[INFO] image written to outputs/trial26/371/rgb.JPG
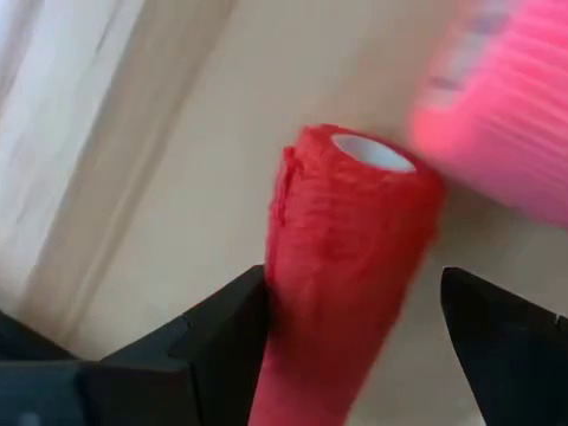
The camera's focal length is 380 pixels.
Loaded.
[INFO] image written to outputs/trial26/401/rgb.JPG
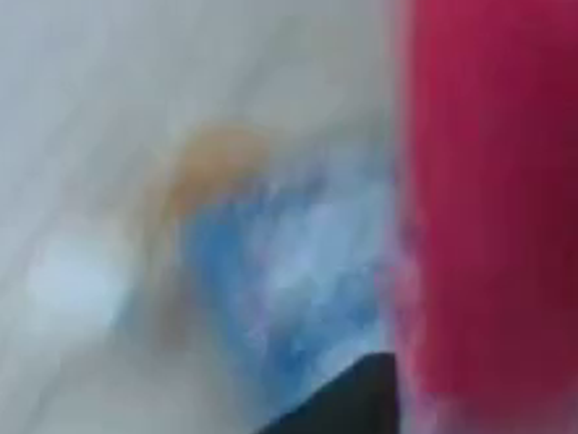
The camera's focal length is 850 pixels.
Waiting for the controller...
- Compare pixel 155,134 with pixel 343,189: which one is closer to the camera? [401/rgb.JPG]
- pixel 343,189
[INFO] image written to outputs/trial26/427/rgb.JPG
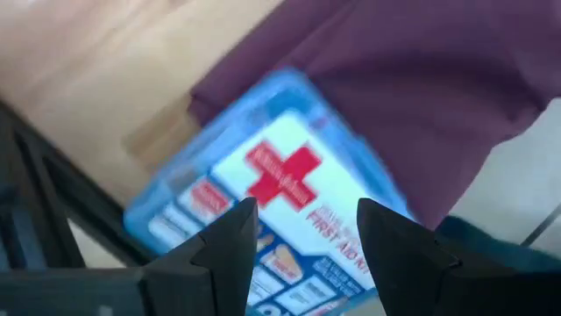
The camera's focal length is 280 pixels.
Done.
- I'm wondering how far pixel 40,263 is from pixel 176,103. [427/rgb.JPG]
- 12.2 cm
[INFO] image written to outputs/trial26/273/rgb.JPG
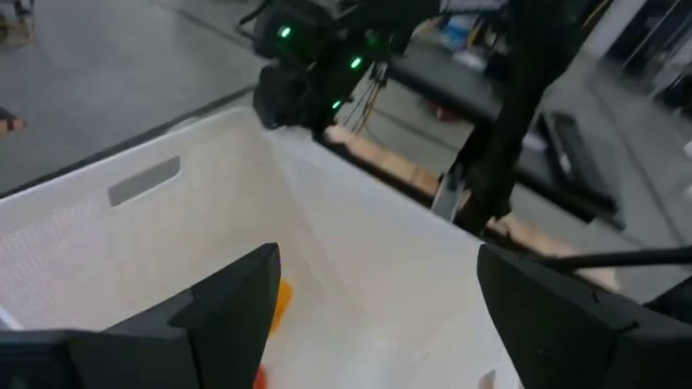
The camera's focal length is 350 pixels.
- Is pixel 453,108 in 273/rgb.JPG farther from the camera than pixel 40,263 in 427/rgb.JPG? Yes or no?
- yes
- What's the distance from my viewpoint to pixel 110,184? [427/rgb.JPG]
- 19.6 cm
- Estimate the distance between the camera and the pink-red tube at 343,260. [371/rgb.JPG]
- 8.8 cm
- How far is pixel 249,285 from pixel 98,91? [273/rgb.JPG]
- 255.0 cm
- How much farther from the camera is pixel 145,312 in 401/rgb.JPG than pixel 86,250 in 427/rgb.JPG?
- 15.4 cm
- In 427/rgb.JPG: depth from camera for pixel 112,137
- 19.0 cm
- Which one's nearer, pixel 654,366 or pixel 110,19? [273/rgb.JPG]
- pixel 654,366
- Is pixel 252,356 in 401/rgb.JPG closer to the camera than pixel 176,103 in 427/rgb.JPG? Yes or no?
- no
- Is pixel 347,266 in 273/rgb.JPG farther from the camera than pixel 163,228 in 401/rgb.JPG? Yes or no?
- yes
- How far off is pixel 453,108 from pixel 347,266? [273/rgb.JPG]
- 64.9 cm
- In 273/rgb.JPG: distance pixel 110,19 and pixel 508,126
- 331.4 cm
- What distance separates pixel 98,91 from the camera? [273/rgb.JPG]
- 206.1 cm
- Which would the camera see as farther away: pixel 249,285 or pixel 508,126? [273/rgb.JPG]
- pixel 508,126
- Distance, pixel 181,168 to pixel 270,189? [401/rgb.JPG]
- 7.8 cm
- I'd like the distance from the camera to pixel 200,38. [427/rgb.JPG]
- 19.5 cm
